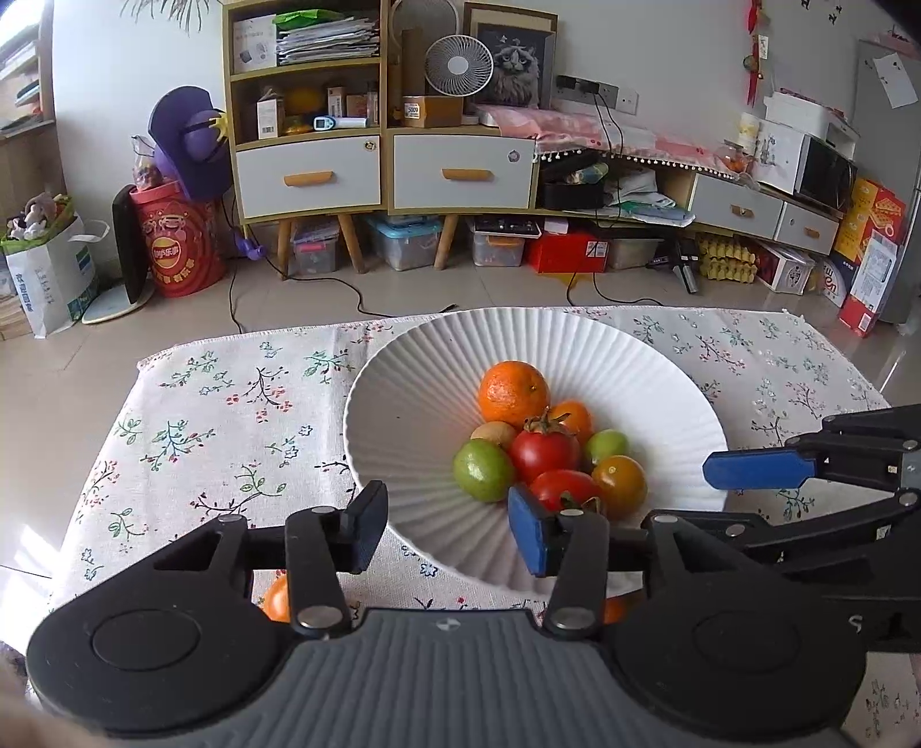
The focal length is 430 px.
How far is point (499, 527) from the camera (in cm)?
18.9
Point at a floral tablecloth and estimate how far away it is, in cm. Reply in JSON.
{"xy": [229, 403], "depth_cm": 27.8}
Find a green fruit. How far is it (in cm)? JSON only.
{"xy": [482, 469], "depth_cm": 19.6}
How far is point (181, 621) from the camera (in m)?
0.05
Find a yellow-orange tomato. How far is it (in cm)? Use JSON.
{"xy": [619, 480], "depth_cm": 18.0}
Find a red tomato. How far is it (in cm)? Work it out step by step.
Location: (544, 452)
Endpoints: (511, 459), (572, 434)
Apparent size = √((572 - 511)² + (459 - 434)²) = 66 px
Real size ≈ 3.2 cm
Depth = focal length × real size / apparent size = 430 × 3.2 / 66 = 20.8 cm
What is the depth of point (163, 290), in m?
1.05
